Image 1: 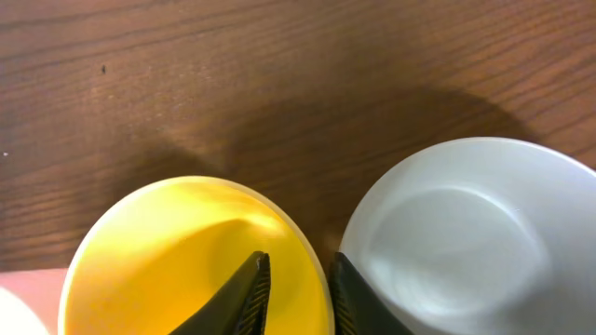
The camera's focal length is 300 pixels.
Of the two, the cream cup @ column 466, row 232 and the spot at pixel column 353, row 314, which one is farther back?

cream cup @ column 466, row 232

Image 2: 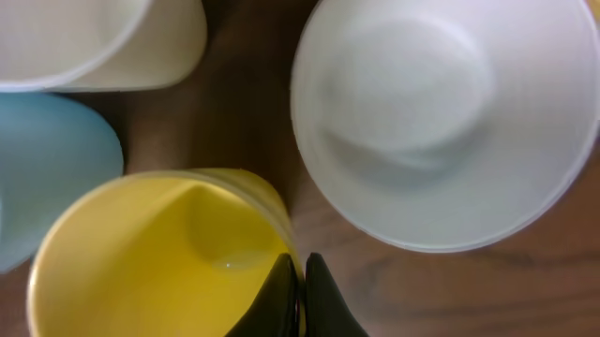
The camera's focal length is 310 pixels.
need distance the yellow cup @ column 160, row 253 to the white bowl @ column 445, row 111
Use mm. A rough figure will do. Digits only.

154

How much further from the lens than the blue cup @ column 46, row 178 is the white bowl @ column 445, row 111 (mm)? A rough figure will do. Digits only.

59

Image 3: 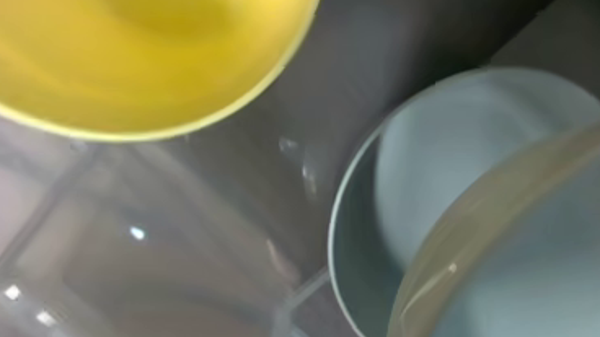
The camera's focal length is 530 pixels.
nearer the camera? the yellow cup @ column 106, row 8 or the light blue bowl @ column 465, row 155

yellow cup

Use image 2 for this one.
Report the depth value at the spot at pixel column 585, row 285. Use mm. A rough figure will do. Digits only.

178

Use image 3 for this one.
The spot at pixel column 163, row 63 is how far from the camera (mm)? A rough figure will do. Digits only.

155

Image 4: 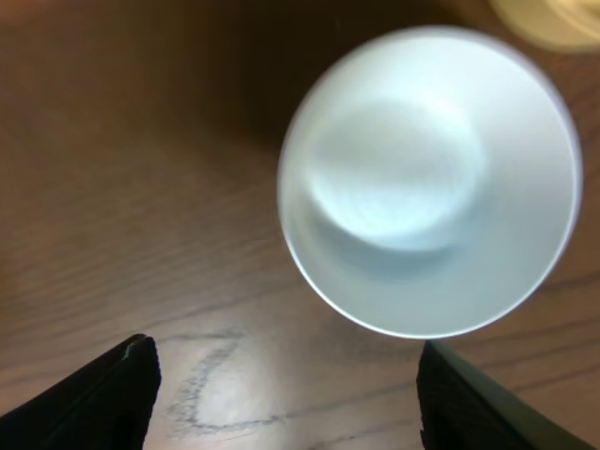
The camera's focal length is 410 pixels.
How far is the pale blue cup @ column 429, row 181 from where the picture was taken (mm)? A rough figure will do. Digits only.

201

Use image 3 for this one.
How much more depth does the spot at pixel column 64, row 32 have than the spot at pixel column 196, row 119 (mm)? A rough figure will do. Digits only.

34

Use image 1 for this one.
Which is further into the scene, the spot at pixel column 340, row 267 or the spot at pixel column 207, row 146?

spot at pixel column 207, row 146

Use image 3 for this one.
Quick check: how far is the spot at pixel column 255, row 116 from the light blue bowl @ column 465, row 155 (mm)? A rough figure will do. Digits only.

87

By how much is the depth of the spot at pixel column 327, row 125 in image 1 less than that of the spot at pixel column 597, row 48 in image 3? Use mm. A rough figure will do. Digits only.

43

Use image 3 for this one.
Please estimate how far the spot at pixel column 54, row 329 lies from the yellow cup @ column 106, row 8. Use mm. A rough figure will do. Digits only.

144

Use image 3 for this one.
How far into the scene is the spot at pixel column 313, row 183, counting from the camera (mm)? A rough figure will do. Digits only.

225

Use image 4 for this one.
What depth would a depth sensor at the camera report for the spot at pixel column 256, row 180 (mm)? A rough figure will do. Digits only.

197

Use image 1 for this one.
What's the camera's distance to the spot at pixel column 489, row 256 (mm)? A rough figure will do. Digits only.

152

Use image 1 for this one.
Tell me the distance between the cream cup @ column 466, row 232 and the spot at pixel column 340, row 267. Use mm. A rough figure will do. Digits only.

105

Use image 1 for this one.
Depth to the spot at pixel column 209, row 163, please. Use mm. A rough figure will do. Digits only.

174

